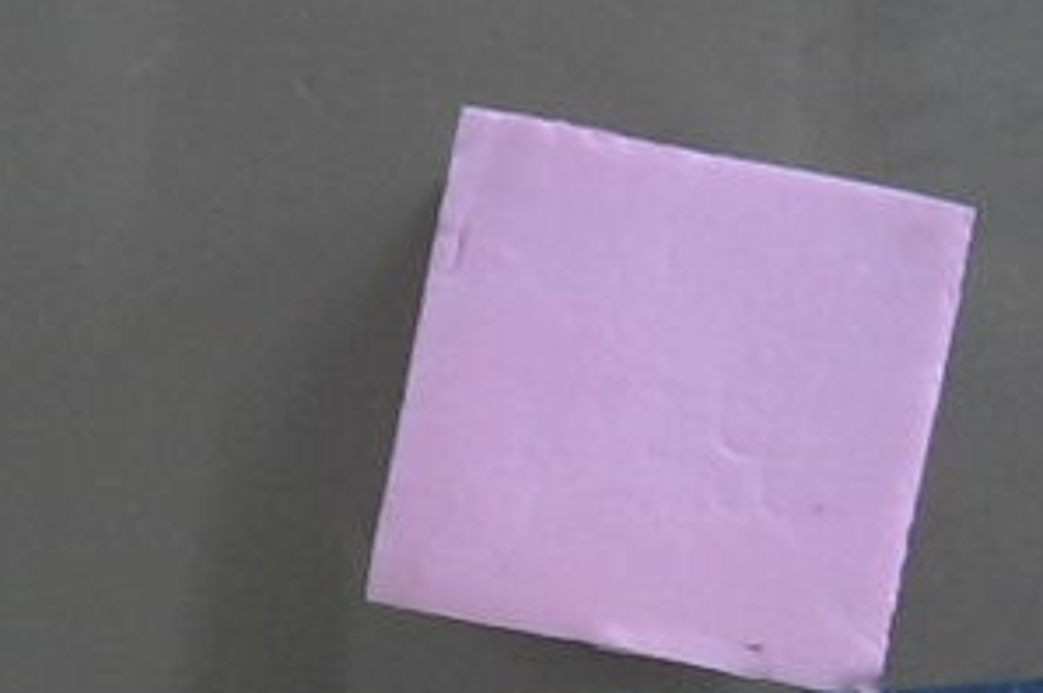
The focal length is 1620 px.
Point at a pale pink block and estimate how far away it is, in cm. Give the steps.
Location: (677, 365)
Opposite edges: (413, 351), (921, 453)
Apparent size = √((921 - 413)² + (453 - 351)²) = 518 px
Physical size ≈ 6.1 cm
Depth = focal length × physical size / apparent size = 1620 × 6.1 / 518 = 19.1 cm
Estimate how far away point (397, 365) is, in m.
0.250
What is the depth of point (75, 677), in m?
0.249
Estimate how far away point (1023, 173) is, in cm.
25.3
